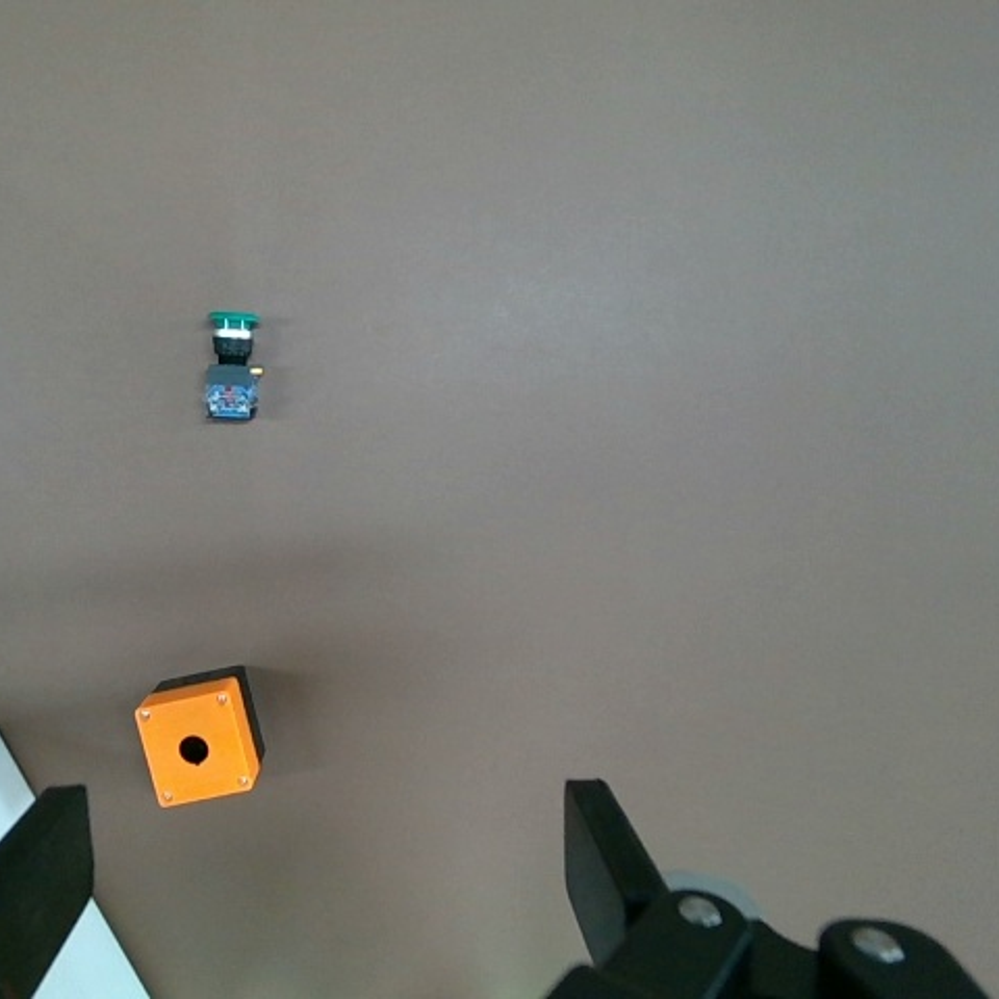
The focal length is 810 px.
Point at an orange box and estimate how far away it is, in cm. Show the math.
Position in the image: (198, 727)
Opposite edges: (144, 750), (256, 725)
Size in the image = √((256 − 144)² + (750 − 725)²) = 115 px
Real size ≈ 8.4 cm
Depth = focal length × real size ÷ size in the image = 810 × 8.4 ÷ 115 = 59.2 cm
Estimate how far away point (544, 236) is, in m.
0.605
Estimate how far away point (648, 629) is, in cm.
63.9
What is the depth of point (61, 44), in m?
0.596
